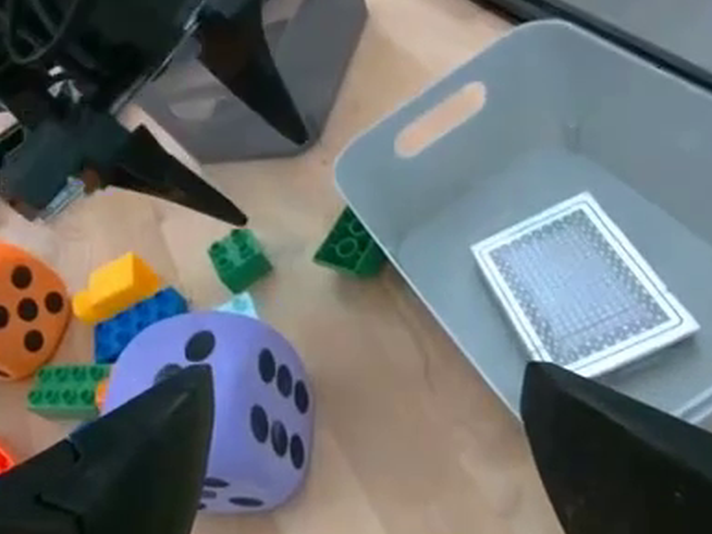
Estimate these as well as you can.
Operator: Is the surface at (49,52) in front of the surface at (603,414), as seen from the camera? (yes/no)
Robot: no
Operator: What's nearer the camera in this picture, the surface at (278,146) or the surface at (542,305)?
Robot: Looks like the surface at (542,305).
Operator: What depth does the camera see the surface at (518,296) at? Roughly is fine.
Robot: That's 30 cm.
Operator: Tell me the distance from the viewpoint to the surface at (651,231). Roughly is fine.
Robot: Maybe 31 cm.
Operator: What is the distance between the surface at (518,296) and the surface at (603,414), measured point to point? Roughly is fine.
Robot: 22 cm or so.
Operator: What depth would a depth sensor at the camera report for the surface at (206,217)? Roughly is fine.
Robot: The surface at (206,217) sits about 45 cm away.
